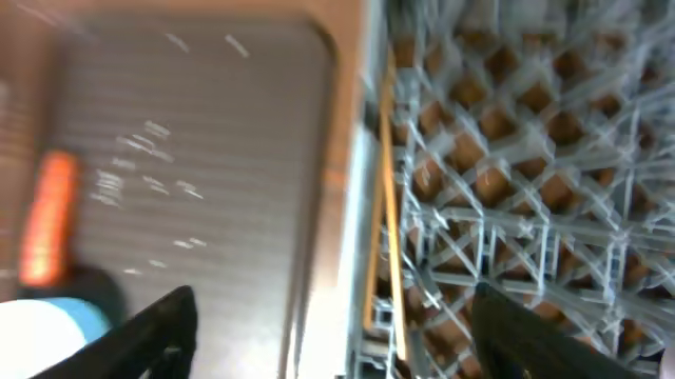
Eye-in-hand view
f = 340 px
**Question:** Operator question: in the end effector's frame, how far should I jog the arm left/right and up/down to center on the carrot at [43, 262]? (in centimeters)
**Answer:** left 28.6 cm; down 13.4 cm

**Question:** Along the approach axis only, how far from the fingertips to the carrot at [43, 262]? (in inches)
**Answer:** ~7.8 in

